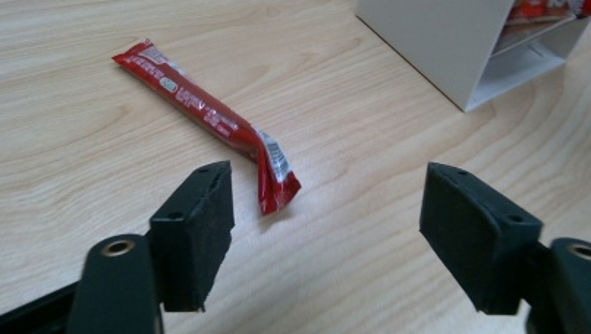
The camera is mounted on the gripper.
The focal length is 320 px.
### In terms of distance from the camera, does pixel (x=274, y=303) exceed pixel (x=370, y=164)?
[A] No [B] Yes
[A]

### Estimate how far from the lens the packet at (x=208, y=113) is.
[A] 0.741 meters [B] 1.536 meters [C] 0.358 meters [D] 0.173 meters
[D]

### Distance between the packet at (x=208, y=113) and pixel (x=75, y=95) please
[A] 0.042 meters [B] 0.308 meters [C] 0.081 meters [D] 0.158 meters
[C]

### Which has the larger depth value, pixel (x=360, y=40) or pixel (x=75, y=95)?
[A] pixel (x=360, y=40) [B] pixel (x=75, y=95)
[A]

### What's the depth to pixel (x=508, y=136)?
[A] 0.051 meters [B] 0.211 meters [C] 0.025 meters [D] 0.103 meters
[B]

